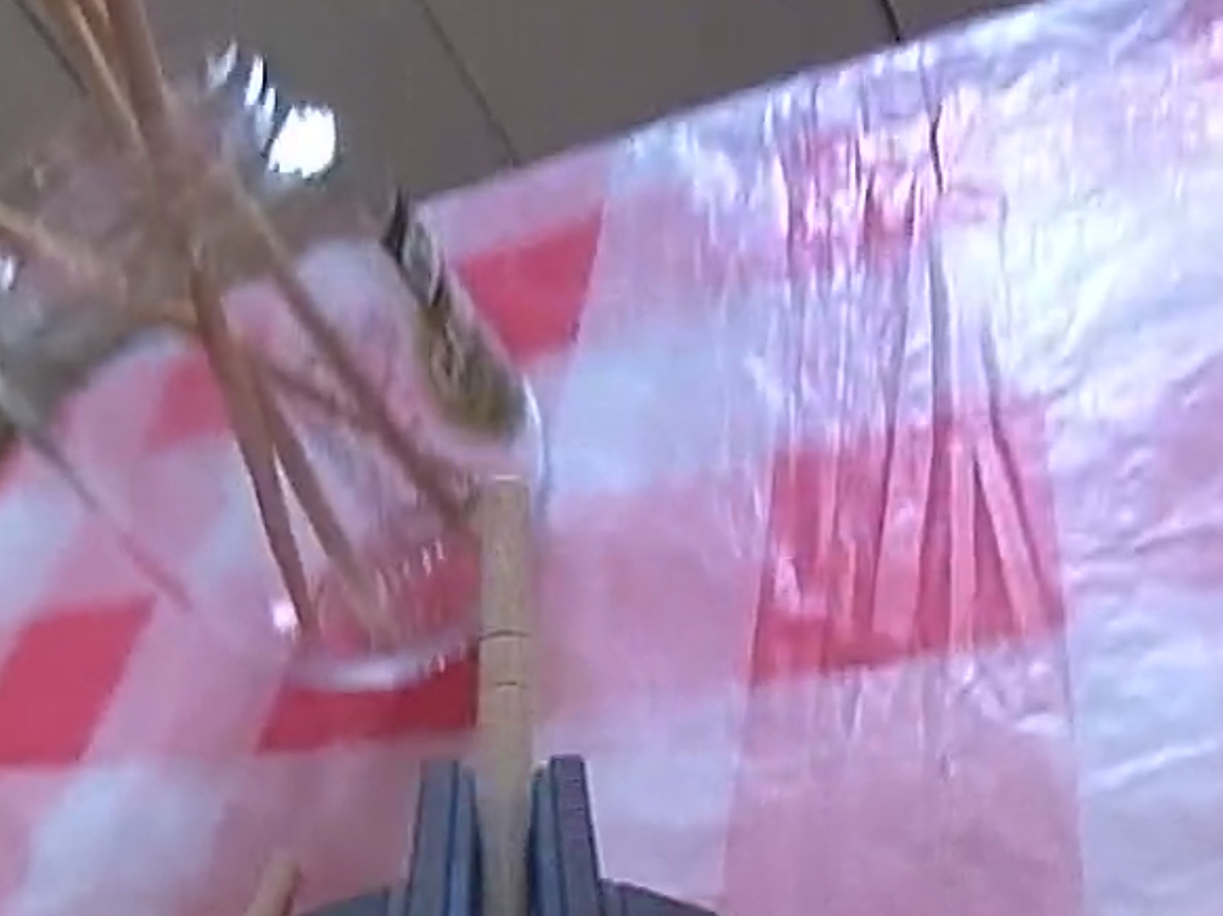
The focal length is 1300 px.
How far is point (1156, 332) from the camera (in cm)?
21.6
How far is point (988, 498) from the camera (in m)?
0.213
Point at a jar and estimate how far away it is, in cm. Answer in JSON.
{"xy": [396, 393], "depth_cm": 22.3}
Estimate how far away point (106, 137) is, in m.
0.200
